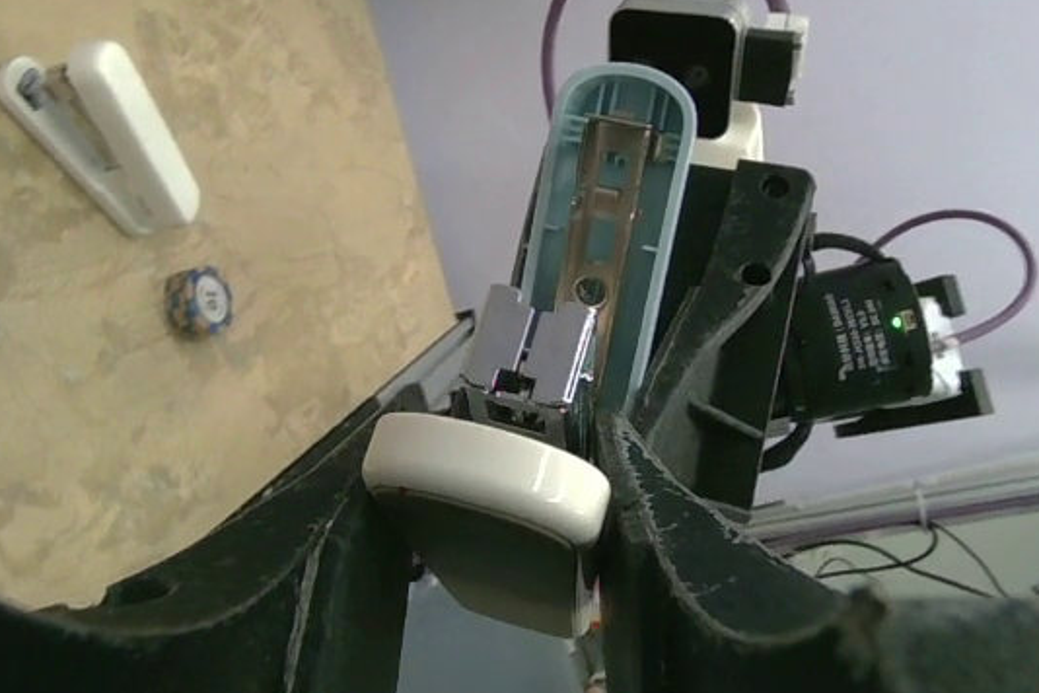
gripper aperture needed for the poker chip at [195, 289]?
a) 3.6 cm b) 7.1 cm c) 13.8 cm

a

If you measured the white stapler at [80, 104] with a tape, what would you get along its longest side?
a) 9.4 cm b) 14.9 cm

a

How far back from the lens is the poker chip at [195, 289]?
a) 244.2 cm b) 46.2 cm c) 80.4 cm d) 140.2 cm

b

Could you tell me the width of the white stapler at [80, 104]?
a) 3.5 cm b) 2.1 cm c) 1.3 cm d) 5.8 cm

d

